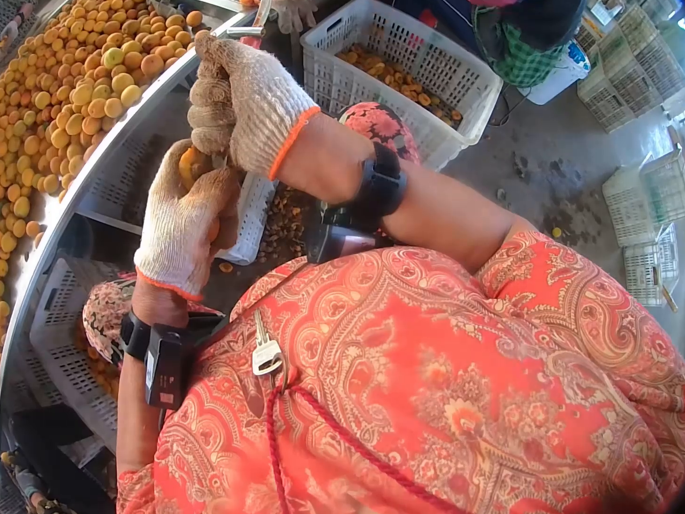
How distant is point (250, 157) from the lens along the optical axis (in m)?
0.186

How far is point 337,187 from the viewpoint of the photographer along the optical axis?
0.201m

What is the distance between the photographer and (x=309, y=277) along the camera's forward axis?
20.3 cm

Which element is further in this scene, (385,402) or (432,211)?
(432,211)

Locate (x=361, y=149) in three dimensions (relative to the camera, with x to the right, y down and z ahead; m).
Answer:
(0.014, -0.075, 0.191)

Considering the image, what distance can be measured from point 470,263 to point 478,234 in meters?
0.025

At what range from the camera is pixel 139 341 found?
0.186 metres

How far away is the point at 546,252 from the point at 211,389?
0.857 feet

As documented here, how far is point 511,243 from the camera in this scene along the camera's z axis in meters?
0.215

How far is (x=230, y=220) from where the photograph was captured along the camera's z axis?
9.15 inches

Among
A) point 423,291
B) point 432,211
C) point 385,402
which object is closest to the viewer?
point 385,402

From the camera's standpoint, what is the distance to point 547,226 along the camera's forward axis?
956 mm

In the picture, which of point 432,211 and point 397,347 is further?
point 432,211

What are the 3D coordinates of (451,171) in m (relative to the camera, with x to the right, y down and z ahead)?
(0.382, -0.289, 0.916)

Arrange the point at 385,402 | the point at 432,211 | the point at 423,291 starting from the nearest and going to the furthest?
1. the point at 385,402
2. the point at 423,291
3. the point at 432,211

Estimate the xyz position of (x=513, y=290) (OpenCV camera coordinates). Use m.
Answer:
(0.123, 0.024, 0.181)

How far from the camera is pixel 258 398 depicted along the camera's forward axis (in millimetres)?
162

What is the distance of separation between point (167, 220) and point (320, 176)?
0.116 m

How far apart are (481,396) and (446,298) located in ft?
0.211

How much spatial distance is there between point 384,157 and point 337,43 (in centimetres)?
83.1

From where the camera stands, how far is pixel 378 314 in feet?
0.509

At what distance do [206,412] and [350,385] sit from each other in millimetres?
101
